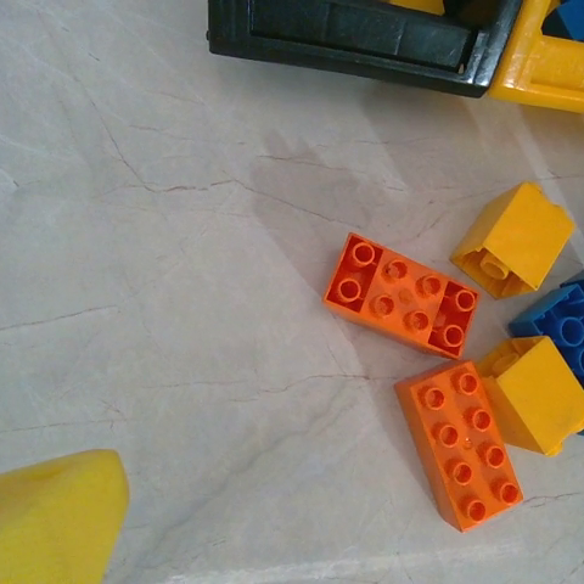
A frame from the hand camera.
longest extent of the orange eight-stud brick (centimetres): 6
gripper opening for the orange eight-stud brick (centimetres): 3
